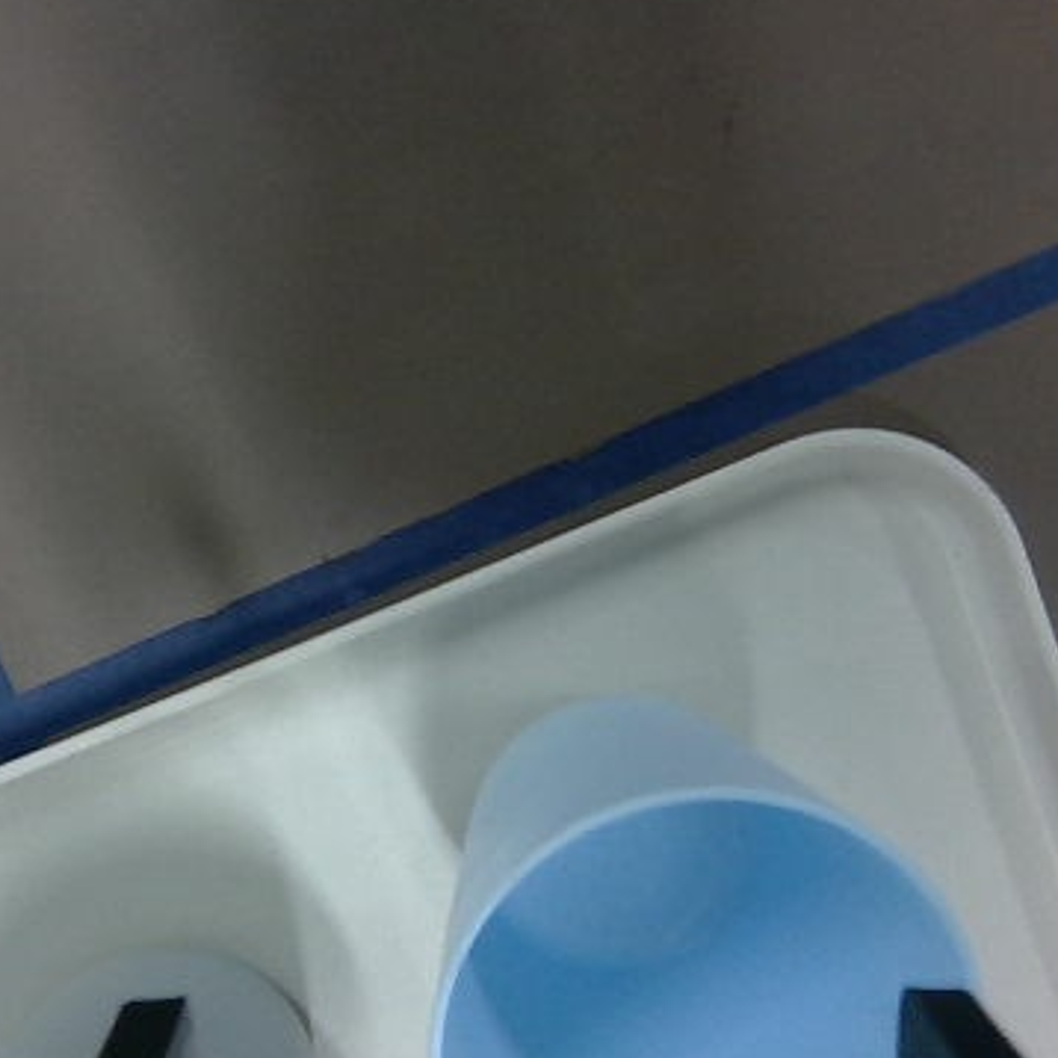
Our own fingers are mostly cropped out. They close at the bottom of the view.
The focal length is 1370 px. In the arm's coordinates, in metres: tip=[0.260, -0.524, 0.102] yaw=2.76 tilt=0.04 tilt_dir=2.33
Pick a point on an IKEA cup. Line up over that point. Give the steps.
IKEA cup: at (684, 953)
Where the gripper would land: (494, 838)
Gap right in the image: about 0.039 m
Gap up in the image: about -0.035 m
Image right, in the arm's axes = (cos(yaw), sin(yaw)) = (cos(2.76), sin(2.76)) = (-0.928, 0.372)
Image up, in the arm's axes = (-sin(yaw), cos(yaw)) = (-0.372, -0.928)
Move = gap right * image right + gap up * image up = 0.039 * (-0.928, 0.372) + (-0.035) * (-0.372, -0.928) = (-0.023, 0.047) m
New position = tip + move = (0.260, -0.524) + (-0.023, 0.047) = (0.237, -0.477) m
Distance to move = sqrt((-0.023)^2 + 0.047^2) = 0.052 m
Lined up before moving (within 0.02 m)? 0.052 >= 0.02, so no
